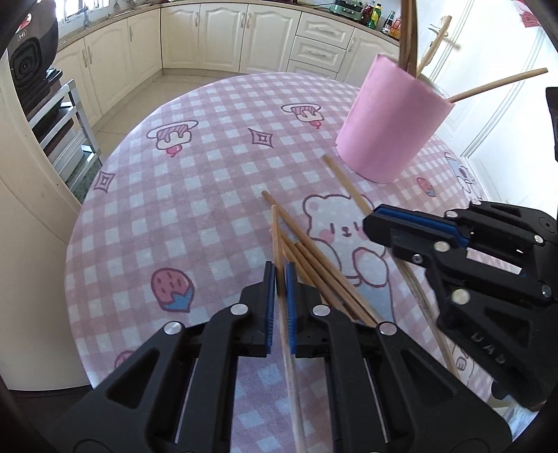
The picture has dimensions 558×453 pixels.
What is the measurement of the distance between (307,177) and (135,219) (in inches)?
5.56

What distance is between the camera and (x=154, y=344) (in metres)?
0.053

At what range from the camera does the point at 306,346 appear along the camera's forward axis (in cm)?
6.5

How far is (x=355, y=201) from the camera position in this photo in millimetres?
177

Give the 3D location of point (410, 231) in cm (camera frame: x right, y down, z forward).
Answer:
(6.4, 0.8, 9.3)

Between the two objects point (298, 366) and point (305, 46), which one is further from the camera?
point (305, 46)

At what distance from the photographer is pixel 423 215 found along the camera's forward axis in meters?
0.098

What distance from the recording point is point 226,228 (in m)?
0.142

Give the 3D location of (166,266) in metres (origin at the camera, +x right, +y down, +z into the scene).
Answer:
(-0.072, 0.033, 0.119)

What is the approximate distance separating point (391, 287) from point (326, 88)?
0.289 meters

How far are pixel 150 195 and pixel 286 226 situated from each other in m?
0.107

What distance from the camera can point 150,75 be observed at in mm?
1368

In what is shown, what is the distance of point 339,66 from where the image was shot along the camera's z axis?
1.352m

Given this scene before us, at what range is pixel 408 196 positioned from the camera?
19.7cm

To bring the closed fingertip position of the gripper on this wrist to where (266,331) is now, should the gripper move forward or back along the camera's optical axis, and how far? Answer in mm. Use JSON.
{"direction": "back", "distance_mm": 60}

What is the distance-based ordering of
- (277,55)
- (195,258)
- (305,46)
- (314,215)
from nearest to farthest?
(195,258)
(314,215)
(305,46)
(277,55)

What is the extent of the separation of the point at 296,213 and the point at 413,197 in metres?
0.137

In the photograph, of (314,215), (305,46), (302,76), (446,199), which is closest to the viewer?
(314,215)

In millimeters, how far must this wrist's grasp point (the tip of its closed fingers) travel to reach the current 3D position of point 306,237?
30

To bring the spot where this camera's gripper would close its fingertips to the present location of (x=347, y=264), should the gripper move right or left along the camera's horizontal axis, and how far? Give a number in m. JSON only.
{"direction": "right", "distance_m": 0.047}

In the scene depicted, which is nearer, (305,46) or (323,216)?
(323,216)

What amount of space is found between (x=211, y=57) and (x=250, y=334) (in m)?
2.025

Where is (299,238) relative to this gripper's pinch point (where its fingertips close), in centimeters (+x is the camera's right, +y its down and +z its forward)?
(1.3, -1.8, 1.6)

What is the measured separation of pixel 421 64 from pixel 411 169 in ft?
0.421

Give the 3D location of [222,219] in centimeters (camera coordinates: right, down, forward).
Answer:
(-4.0, 0.3, 14.5)

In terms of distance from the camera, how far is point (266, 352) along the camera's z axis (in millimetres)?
66

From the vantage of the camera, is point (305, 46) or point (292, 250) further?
point (305, 46)
